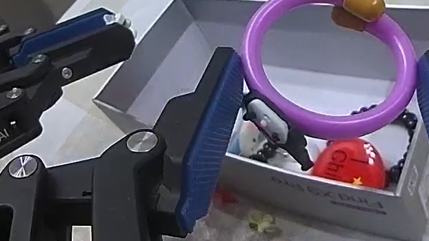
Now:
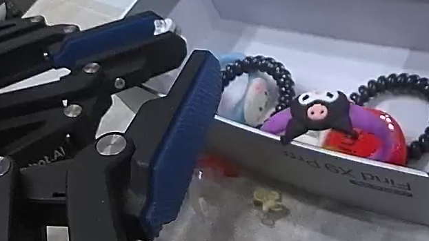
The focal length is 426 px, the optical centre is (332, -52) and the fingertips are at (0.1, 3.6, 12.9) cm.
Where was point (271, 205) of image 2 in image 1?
[265, 226]
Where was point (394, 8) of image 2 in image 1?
[375, 43]
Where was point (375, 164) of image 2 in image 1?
[358, 187]
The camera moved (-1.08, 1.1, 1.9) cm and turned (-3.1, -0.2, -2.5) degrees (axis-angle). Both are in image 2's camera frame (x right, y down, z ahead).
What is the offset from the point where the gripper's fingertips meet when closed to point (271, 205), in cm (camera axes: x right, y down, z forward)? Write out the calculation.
In image 1: (265, 226)
Lens distortion: too large to triangulate
Depth by eye ≈ 16.8 cm
Right of the camera ≈ -2.8 cm
Down from the camera ≈ 11.7 cm
From the fingertips = (right, down, depth) - fingertips = (-2.8, 11.7, 16.8) - (0.1, 3.6, 12.9) = (-2.9, 8.1, 3.9) cm
Would closing now pinch that exact spot? no
